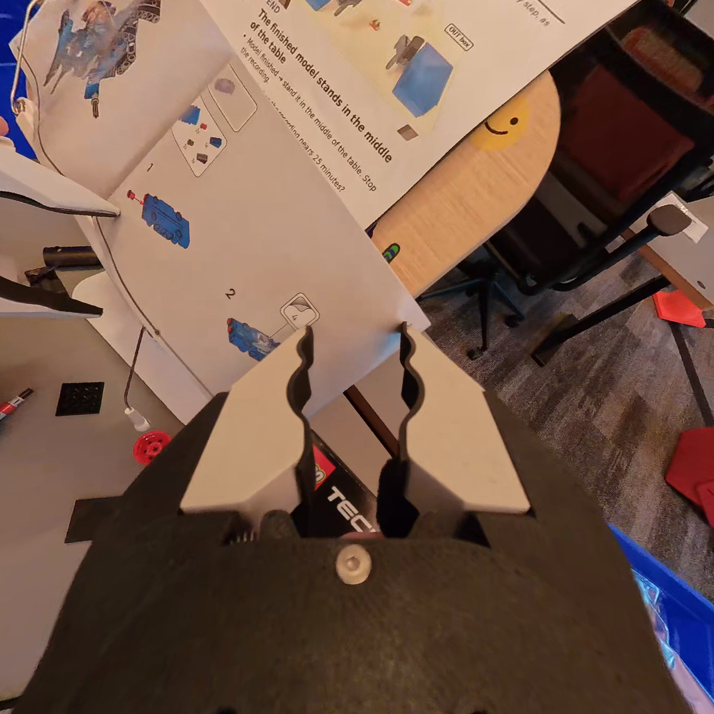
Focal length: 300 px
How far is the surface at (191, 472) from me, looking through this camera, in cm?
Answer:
Approximately 6.8 cm
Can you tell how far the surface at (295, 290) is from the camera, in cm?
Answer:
Approximately 14.8 cm
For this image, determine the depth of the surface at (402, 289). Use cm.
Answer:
Approximately 14.2 cm
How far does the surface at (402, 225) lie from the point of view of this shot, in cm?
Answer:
Approximately 14.6 cm
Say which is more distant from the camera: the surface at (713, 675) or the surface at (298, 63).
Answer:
The surface at (713, 675)
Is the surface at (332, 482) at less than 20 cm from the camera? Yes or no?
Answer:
Yes
